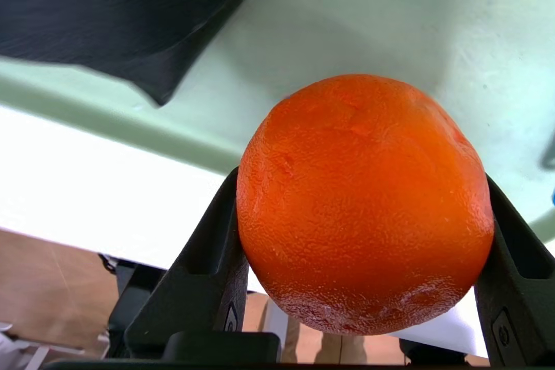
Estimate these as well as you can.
Question: 1 inch: is the orange located at (367, 219) wider than that?
Answer: Yes

Question: Quick one: depth of the orange located at (367, 219)? Roughly is fine. Spell it out.
Answer: Three inches

